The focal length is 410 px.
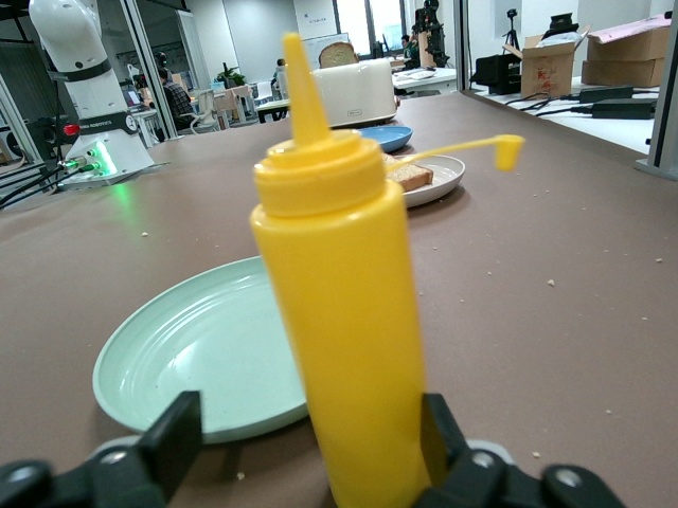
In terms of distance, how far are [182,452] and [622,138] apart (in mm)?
753

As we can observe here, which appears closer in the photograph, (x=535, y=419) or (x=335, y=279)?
(x=335, y=279)

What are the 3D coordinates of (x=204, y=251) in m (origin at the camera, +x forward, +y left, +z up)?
(0.478, 0.159, 0.005)

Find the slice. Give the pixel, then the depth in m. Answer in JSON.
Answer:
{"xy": [408, 176], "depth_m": 0.539}

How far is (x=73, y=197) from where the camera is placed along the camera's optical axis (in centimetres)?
88.5

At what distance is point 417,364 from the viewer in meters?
0.137

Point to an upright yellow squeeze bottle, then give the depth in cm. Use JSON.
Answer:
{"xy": [334, 319], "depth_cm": 11.7}

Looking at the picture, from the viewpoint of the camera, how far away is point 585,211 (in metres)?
0.412

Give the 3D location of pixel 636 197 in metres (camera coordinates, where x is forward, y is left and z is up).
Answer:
(0.422, -0.306, 0.061)

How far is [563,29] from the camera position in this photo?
1175mm

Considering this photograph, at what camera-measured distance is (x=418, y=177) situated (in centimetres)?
54.1

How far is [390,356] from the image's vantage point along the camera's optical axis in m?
0.126

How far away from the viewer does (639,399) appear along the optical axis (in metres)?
0.202

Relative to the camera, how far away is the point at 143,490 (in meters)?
0.089

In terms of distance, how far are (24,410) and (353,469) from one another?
0.817 ft

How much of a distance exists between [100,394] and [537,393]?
0.238 meters

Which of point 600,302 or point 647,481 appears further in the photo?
point 600,302

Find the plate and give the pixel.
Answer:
(445,175)

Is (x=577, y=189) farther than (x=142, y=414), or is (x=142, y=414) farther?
(x=577, y=189)

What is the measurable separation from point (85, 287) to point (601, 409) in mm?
473
